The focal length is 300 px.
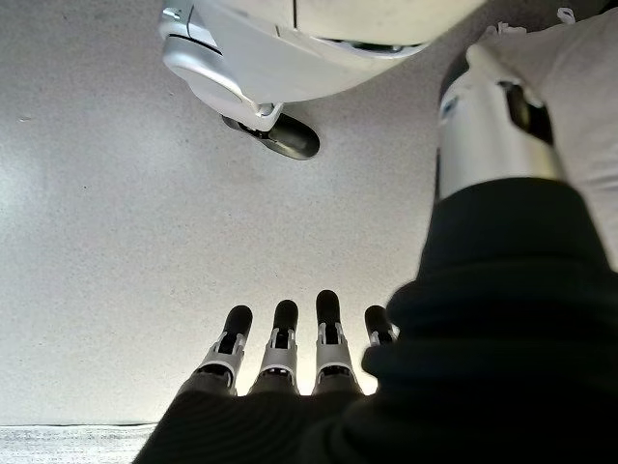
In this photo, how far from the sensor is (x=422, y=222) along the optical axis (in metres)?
0.597

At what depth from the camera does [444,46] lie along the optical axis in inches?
20.78

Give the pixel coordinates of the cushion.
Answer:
[579,58]

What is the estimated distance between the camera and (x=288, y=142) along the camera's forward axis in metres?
0.552

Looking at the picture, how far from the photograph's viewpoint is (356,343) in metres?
0.659

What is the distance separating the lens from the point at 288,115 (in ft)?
1.799

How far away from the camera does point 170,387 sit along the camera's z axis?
64.4 cm

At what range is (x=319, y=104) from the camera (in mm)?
544

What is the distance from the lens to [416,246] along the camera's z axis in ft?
1.998
